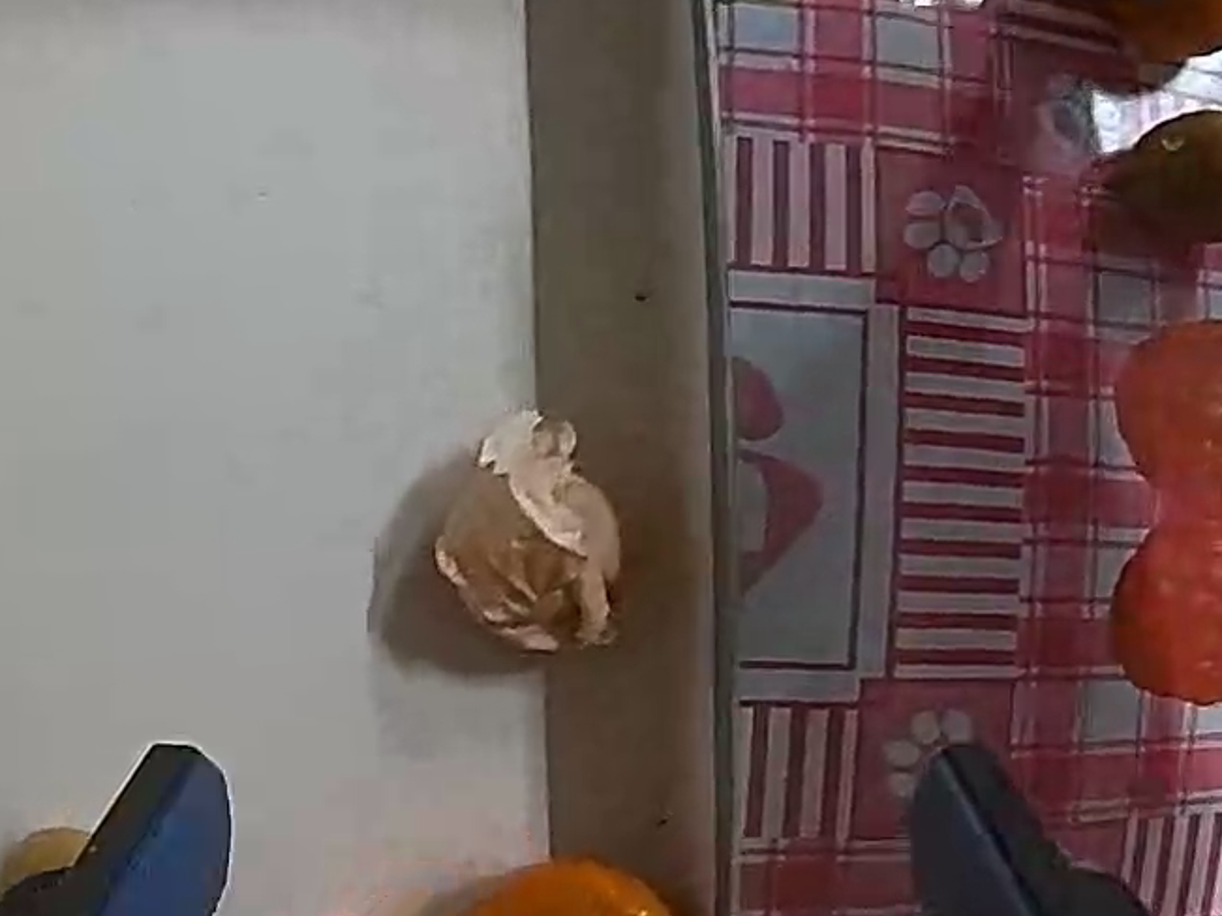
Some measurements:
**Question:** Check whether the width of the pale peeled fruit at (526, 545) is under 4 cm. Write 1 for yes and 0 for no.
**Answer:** 1

